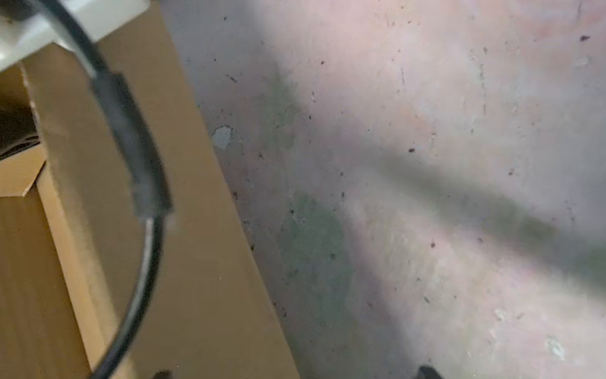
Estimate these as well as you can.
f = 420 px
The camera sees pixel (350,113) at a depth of 0.170 metres.
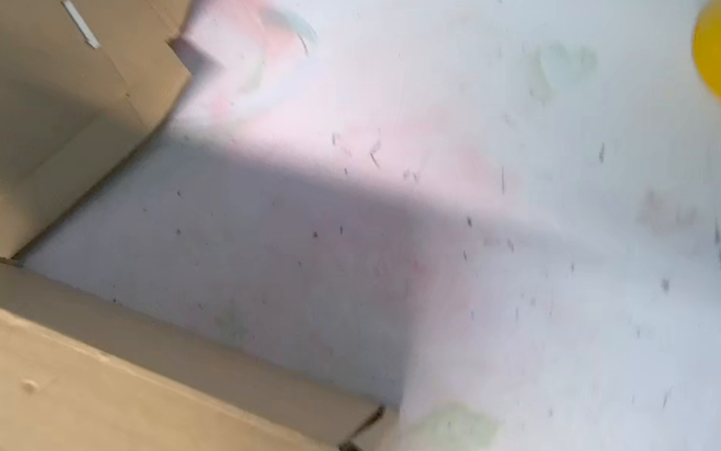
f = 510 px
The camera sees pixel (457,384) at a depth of 0.303 metres.
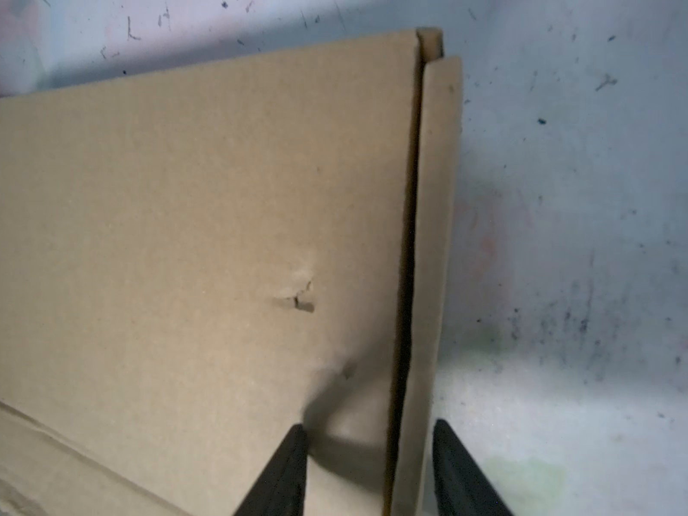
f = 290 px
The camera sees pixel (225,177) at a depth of 0.100 metres.
